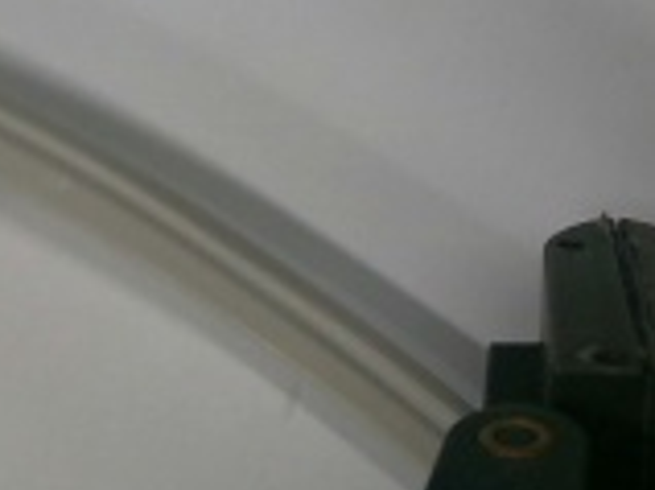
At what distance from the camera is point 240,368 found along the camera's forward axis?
0.383ft

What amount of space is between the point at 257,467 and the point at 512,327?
3.6cm

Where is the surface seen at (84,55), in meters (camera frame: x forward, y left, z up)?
(0.127, 0.031, 0.025)

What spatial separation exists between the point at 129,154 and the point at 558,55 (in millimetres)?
58

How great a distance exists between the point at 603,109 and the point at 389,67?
1.13 inches

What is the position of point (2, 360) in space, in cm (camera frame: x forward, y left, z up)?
(12.3, 3.9, -1.4)

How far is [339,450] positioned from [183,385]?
0.02 meters

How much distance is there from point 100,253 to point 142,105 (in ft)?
0.07

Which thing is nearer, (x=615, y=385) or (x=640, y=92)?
(x=615, y=385)

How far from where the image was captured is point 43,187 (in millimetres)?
121

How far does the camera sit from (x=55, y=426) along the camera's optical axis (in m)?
0.12

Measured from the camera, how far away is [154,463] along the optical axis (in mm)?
117

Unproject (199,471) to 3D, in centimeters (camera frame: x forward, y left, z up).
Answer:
(11.6, 1.5, -2.8)

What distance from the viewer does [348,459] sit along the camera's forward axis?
4.42 inches

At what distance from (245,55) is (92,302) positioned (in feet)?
0.12

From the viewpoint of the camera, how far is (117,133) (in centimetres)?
12.5

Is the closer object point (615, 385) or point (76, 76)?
point (615, 385)

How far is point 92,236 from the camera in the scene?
4.77 inches

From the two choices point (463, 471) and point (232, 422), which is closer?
point (463, 471)

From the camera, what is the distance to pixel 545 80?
0.12 m

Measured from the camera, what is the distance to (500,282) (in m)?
0.12
